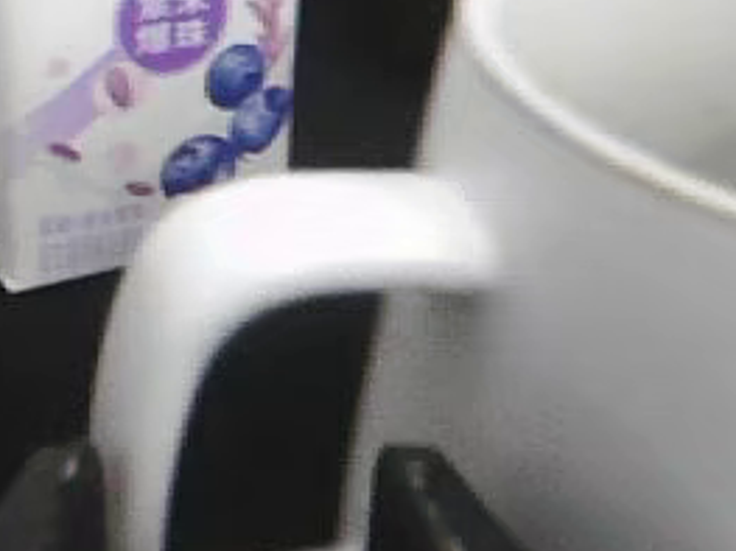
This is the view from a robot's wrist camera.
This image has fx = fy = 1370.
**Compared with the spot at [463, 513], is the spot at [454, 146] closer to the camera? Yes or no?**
No

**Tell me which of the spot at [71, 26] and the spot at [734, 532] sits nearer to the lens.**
The spot at [734, 532]

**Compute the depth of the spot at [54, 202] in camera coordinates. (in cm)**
21.7 cm

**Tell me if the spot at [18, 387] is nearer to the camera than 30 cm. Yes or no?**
Yes

